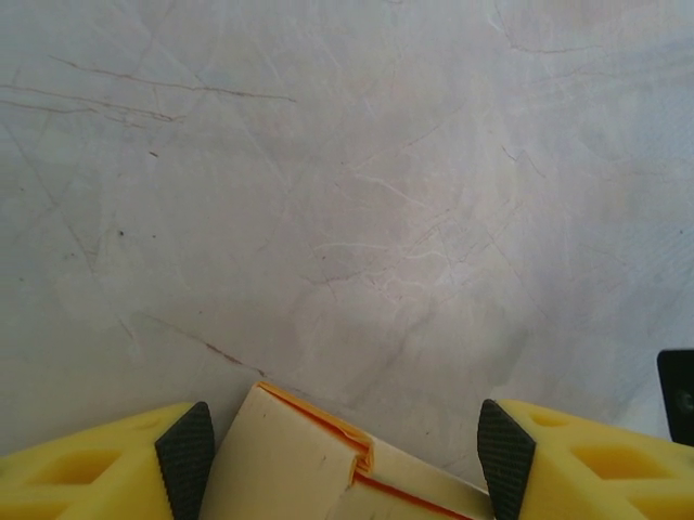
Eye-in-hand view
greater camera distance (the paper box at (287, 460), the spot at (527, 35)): spot at (527, 35)
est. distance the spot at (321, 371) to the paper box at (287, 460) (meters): 0.031
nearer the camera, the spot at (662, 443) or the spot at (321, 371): spot at (662, 443)
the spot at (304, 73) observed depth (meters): 0.099
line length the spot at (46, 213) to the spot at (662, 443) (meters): 0.109
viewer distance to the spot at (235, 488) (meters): 0.084
